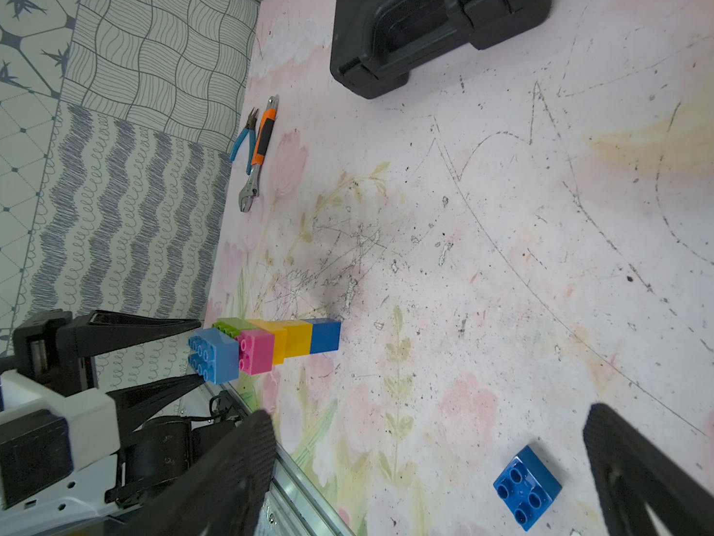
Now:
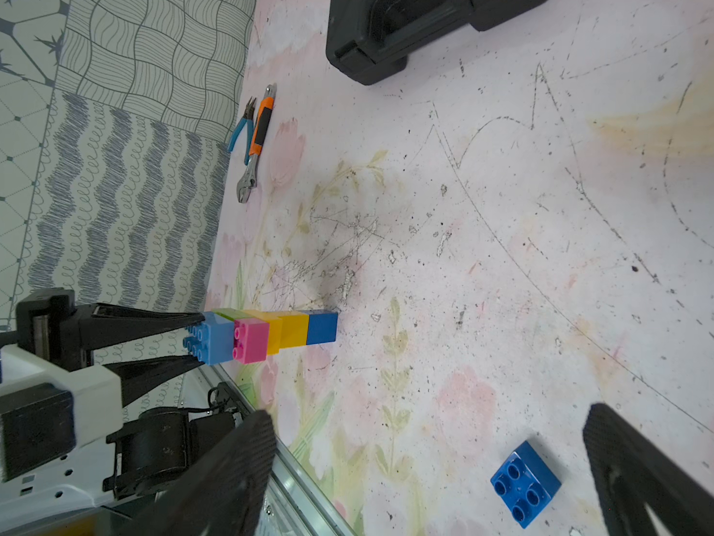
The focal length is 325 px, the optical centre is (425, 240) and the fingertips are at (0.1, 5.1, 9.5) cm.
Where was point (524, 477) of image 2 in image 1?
[526, 480]
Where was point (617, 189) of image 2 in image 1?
[613, 202]
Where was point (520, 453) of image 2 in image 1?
[522, 458]
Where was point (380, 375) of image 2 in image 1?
[383, 382]
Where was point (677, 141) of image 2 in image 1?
[668, 158]
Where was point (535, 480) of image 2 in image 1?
[537, 483]
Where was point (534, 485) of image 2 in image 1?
[536, 489]
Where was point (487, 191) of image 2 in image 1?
[487, 203]
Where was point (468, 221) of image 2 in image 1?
[469, 231]
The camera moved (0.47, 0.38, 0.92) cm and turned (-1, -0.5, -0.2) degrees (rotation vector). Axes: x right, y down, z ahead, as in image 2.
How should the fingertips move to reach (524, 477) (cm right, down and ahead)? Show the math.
Same point in image 1: (526, 480)
Lens distortion: small
Corrected for the turn = (526, 480) rotated by (1, 0.5, 0.2) degrees = (527, 472)
Parallax in y = 472 − 477 = -5 px, too small to triangulate
Estimated depth ≈ 21.5 cm
Right of the camera ≈ 6.5 cm
Down from the camera ≈ 14.6 cm
From the fingertips = (right, down, depth) − fingertips = (6.5, 14.6, 21.5) − (0.1, 5.1, 9.5) = (6.4, 9.5, 12.0) cm
If I closed now, would that point be between the fingertips? no
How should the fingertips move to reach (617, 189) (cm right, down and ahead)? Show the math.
Same point in image 1: (613, 202)
Lens distortion: small
Corrected for the turn = (613, 202) rotated by (1, 0.5, 0.2) degrees = (617, 197)
Parallax in y = 197 − 189 = 8 px, too small to triangulate
Estimated depth ≈ 21.4 cm
Right of the camera ≈ 12.7 cm
Down from the camera ≈ -3.1 cm
From the fingertips = (right, down, depth) − fingertips = (12.7, -3.1, 21.4) − (0.1, 5.1, 9.5) = (12.6, -8.2, 11.9) cm
If I closed now, would that point be between the fingertips? no
